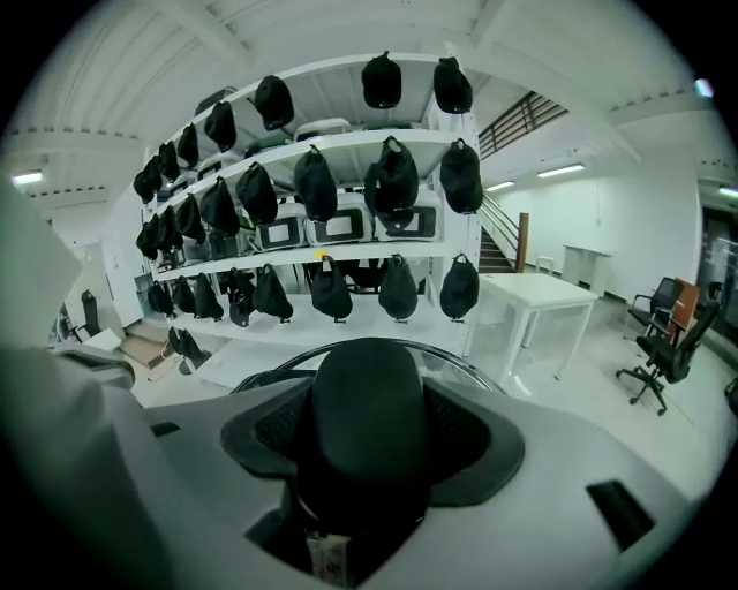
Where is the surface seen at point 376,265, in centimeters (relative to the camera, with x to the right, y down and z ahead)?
(7.5, -21.0, 129.8)

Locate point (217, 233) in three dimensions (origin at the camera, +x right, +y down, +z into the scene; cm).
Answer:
(-85.2, -34.5, 78.5)

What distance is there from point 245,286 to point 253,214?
0.325 metres

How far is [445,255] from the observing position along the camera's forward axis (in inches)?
23.66

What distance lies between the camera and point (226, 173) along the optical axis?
0.544m

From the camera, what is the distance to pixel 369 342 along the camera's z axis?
115mm

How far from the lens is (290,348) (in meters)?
1.435

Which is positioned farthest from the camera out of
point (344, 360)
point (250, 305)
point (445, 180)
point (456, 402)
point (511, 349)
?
point (511, 349)

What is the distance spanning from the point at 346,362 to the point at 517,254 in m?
4.228

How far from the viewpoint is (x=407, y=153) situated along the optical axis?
1.439 ft

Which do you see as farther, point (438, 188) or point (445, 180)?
point (438, 188)

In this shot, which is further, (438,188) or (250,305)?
(438,188)

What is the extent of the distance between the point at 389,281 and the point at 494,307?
4.669ft

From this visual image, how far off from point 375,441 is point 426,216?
83.9 centimetres

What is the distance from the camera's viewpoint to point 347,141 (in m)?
0.496

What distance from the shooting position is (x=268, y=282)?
0.628 metres

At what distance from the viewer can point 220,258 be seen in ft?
2.735
